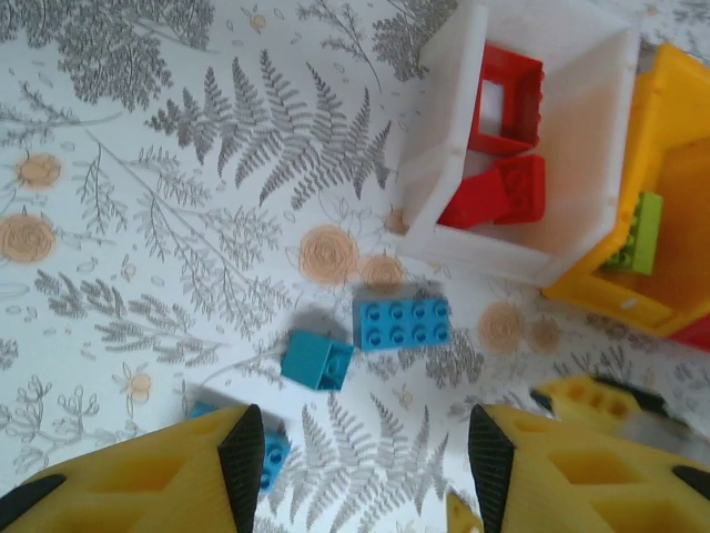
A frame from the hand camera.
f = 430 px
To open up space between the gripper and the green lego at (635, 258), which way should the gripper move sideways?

Left.

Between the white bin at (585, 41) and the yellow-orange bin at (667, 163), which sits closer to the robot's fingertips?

The white bin.

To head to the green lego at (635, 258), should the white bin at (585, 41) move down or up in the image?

Down.

